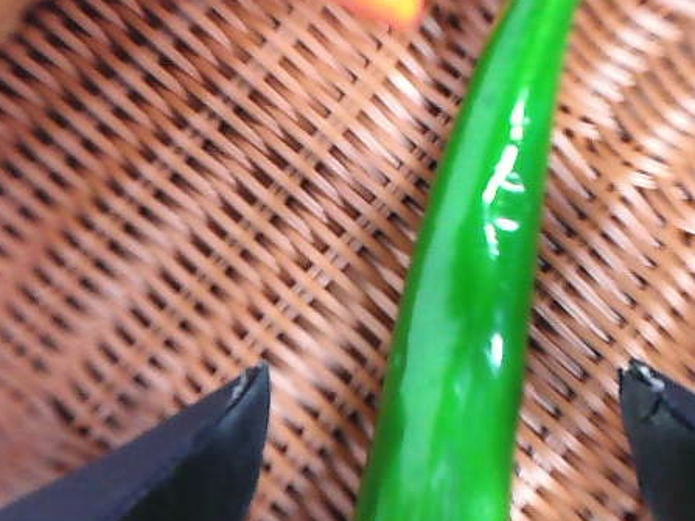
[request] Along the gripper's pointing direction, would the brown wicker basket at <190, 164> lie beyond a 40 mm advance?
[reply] Yes.
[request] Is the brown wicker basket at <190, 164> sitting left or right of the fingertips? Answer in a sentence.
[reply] With respect to the fingers, the brown wicker basket at <190, 164> is located on the left.
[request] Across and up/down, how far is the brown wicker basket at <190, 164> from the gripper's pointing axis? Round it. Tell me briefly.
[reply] Move 6 cm left and 3 cm up.
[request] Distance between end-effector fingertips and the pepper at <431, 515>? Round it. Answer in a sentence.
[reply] From the fingertips, the distance to the pepper at <431, 515> comes to 3 cm.
